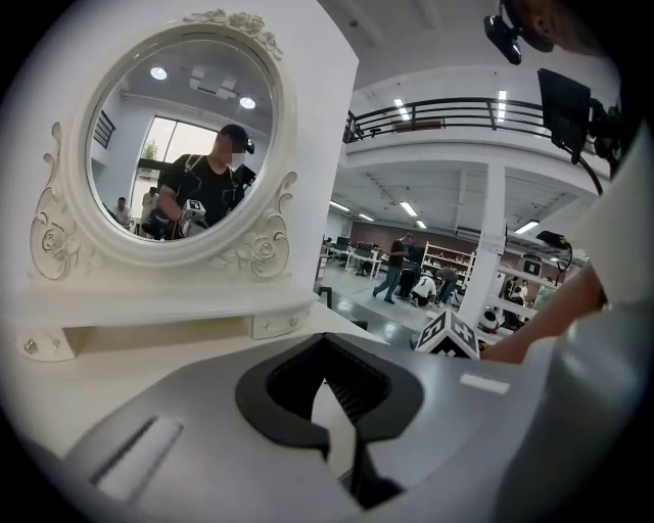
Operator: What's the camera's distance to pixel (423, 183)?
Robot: 2.71 m.
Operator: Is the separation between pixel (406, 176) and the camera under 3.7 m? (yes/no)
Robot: Yes.
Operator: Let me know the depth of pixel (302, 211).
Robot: 0.47 m.
